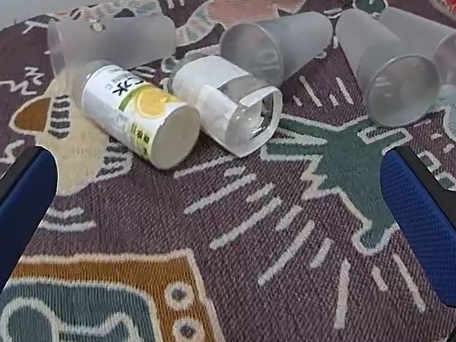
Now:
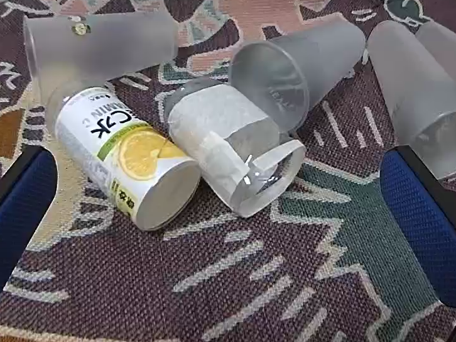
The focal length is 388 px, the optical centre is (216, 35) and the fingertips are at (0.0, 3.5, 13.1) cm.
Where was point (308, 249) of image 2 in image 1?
[294, 177]
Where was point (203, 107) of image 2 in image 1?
[199, 69]
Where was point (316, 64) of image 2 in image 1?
[289, 38]
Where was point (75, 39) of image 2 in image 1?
[93, 35]
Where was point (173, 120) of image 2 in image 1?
[175, 83]
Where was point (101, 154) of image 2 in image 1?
[121, 106]
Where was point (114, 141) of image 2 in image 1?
[131, 95]
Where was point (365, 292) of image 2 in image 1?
[346, 207]
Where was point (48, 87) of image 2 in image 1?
[71, 75]
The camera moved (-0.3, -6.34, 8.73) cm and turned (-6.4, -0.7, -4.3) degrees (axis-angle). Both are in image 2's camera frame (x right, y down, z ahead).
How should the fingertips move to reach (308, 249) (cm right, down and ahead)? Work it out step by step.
In image 1: (294, 177)
Lens distortion: too large to triangulate
Estimated depth ~ 25.0 cm
Right of the camera ~ 6.8 cm
Down from the camera ~ 15.8 cm
Offset = (right, down, depth) - fingertips = (6.8, 15.8, 25.0) - (0.0, 3.5, 13.1) = (6.8, 12.3, 11.9) cm
Would closing now pinch that exact spot? no
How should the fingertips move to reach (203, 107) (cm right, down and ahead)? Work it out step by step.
In image 1: (199, 69)
Lens distortion: small
With the camera's turn undone = (199, 69) rotated by (6.4, 0.7, 4.3) degrees = (203, 24)
Shift in y = 24 - 107 = -83 px
Pixels from centre = 24 - 35 = -11 px
Depth = (focal length * move down - pixels from centre * move ahead) / shift = (388 * (-6.34) - (-11) * 8.73) / (-83) = (-2459.92 - (-96.03)) / (-83) = -2363.89 / (-83) = 28.5 cm
Right of the camera = (x - centre x) * depth / focal length = (203 - 216) * 28.5 / 388 = -1.0 cm
Down from the camera = (y - centre y) * depth / focal length = (107 - 35) * 28.5 / 388 = 5.3 cm
Offset = (right, down, depth) - fingertips = (-1.0, 5.3, 28.5) - (0.0, 3.5, 13.1) = (-1.0, 1.8, 15.4) cm
Would closing now pinch that exact spot? no
